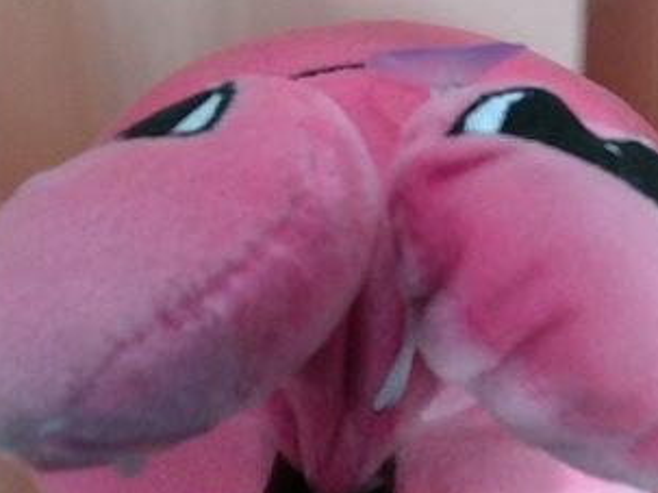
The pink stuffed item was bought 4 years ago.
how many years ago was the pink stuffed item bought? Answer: It was bought 4 years ago.
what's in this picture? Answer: A close-up of something pink and soft with stitched seams and black and white patches, against a blurry beige and brown background.
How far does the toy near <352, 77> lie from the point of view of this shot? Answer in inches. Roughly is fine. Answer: Approx. 6 inches
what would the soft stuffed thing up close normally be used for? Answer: Playing with or cuddling
